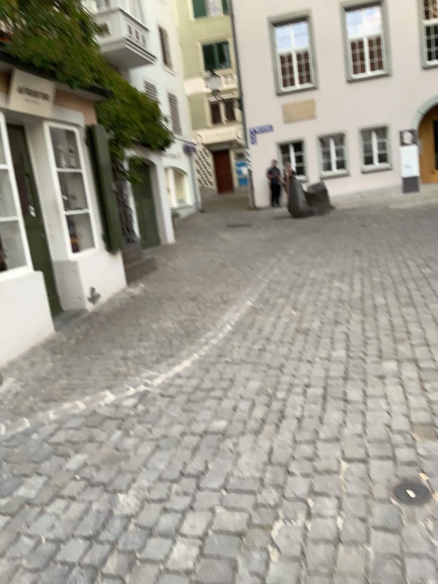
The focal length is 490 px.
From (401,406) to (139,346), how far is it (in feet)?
8.22

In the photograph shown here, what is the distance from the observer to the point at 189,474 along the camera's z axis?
2482mm

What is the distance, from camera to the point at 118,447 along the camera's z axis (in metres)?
2.82

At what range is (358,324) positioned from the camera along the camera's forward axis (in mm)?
4453

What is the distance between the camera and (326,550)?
190 cm

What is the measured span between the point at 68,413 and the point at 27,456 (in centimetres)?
52

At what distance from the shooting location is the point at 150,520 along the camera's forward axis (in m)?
2.18

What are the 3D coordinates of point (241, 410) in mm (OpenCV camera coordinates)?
(139, 763, 3086)

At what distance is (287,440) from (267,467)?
264mm

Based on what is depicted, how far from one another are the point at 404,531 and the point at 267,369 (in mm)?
1814

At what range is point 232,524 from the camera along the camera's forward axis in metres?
2.09

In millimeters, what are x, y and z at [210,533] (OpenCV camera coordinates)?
(-42, 1029, 2057)

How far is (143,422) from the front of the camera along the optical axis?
122 inches

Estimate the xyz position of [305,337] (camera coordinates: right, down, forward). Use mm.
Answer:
(753, 416, 4273)

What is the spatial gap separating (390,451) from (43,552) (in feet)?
5.51

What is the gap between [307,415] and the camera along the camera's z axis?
2912 mm

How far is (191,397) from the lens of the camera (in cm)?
338
